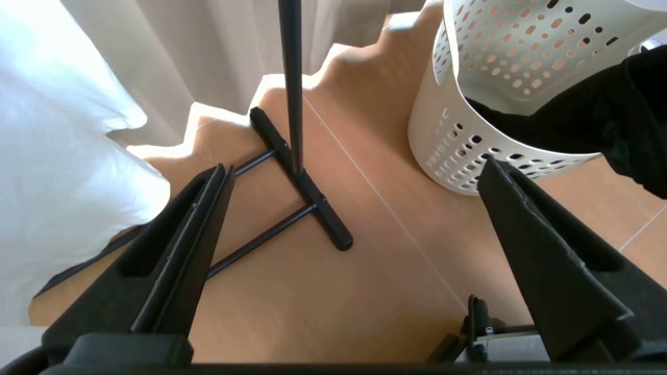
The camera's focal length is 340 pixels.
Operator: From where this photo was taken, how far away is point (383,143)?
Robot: 0.869 meters.
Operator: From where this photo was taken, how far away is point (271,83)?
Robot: 0.891 meters.
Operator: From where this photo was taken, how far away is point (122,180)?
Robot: 0.359 meters.
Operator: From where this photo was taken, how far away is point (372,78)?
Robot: 0.934 meters.
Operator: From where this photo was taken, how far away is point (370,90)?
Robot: 0.921 meters.
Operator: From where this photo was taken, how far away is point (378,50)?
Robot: 0.967 meters.
